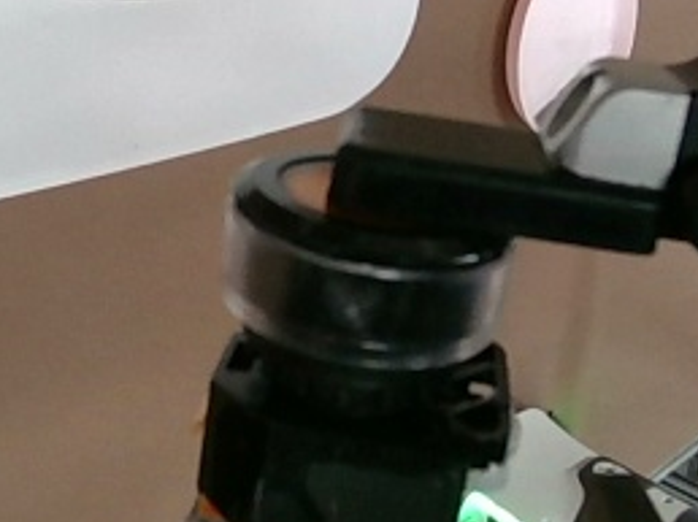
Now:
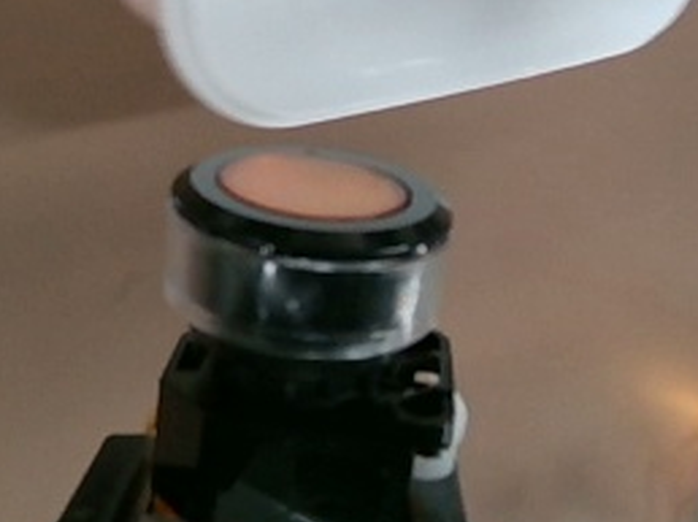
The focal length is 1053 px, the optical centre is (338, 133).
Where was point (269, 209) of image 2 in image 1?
moved
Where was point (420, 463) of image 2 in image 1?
on the gripper
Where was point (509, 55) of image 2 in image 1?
[192, 122]
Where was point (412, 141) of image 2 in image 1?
[95, 209]
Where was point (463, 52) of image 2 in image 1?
[132, 120]
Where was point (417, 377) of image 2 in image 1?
on the gripper
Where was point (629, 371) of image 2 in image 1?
hidden
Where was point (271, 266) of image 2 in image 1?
moved
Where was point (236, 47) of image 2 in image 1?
out of view
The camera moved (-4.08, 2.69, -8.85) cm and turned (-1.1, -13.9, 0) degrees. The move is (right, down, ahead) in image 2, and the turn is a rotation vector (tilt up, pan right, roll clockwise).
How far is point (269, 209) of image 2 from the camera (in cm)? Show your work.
Match in image 1: it moved, so can't triangulate
Depth by eye ≈ 12.3 cm
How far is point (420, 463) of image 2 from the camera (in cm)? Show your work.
Match in image 1: it moves with the camera, so can't triangulate
Depth by eye ≈ 14.2 cm
